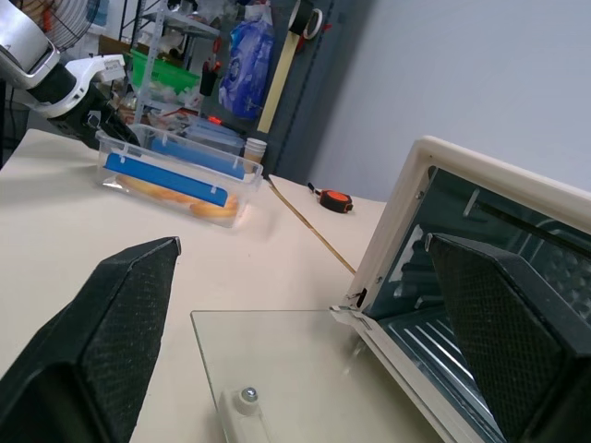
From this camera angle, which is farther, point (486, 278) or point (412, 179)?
point (412, 179)

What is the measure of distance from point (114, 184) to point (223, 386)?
33.3cm

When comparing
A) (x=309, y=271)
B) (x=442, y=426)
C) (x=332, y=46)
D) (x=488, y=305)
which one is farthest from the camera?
(x=332, y=46)

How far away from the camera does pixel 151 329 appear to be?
8.1 cm

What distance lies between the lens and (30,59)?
371mm

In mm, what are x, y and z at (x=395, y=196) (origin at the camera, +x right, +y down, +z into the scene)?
(84, -19, 290)

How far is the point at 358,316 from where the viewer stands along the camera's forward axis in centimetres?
30.2

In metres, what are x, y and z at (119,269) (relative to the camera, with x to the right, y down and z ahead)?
(-0.034, 0.010, 0.072)

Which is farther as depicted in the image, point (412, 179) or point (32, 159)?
point (32, 159)

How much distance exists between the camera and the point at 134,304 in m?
0.072

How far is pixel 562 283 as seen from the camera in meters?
0.314

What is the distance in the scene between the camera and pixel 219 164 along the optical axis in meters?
0.564

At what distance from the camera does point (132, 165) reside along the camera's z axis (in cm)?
43.0

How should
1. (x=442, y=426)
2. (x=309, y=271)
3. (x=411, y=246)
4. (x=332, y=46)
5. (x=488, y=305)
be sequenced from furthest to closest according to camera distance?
1. (x=332, y=46)
2. (x=309, y=271)
3. (x=411, y=246)
4. (x=442, y=426)
5. (x=488, y=305)

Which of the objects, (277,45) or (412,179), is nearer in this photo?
(412,179)

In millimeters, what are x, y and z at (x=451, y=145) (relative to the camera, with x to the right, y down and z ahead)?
(111, -51, 249)

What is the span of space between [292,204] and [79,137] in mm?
356

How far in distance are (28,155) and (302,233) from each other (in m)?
0.402

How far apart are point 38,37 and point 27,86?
0.051m

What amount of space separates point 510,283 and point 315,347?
0.251 metres

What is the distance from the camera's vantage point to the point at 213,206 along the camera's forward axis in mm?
465

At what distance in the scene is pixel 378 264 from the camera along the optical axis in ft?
0.992

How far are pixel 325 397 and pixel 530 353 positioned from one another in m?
0.215
